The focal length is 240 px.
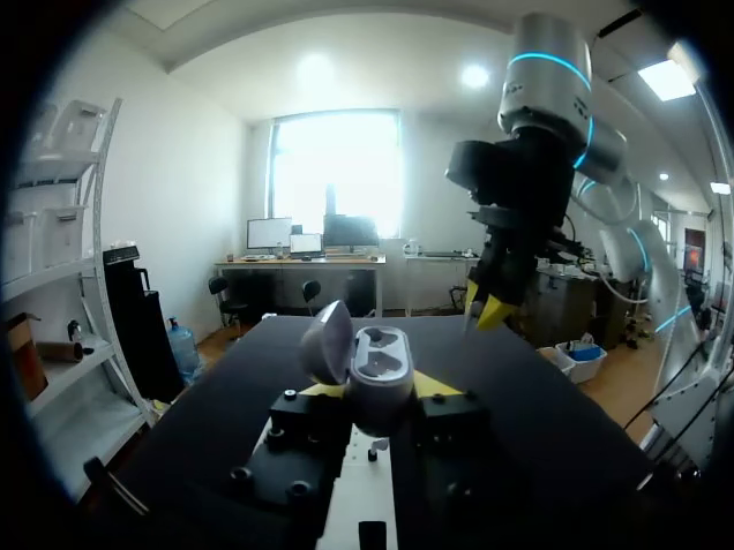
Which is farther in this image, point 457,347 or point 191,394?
point 457,347

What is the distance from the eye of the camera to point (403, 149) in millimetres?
2548

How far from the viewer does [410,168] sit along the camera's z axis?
2.58 meters

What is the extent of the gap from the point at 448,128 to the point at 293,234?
7.229 ft

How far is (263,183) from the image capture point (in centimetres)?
267.4

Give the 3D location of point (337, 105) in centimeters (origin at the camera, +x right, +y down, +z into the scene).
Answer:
(-37.4, -201.2, 235.9)

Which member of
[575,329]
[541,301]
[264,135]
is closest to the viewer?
[575,329]

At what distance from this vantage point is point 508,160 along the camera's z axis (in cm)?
14.1

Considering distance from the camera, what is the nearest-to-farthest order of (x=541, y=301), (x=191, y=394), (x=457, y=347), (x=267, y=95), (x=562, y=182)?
(x=562, y=182)
(x=191, y=394)
(x=457, y=347)
(x=541, y=301)
(x=267, y=95)

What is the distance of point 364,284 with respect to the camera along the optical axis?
2437mm

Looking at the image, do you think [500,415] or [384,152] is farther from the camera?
[384,152]

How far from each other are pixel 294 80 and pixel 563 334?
3.23m

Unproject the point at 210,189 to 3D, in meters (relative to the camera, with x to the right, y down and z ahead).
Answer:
(-1.608, -0.878, 2.003)

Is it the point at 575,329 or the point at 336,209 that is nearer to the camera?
the point at 575,329

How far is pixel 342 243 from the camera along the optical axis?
2502 millimetres

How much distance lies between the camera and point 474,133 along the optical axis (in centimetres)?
242.6

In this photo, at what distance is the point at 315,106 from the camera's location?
2.35 metres

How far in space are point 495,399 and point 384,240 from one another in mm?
2473

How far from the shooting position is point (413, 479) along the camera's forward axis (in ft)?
0.59

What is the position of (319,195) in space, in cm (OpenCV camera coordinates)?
(-57.0, -94.0, 272.9)

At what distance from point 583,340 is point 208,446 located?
1.87m

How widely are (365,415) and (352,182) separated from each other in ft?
9.28

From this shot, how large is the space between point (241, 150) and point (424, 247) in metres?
2.55
